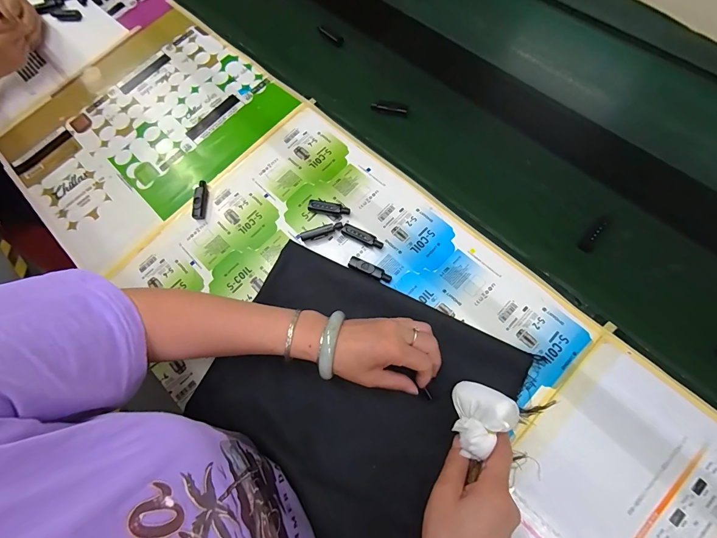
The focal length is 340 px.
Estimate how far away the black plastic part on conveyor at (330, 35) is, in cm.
57.7
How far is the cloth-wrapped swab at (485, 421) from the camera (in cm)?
31.0
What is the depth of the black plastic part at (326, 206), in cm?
45.5
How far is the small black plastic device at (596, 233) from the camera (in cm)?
41.9
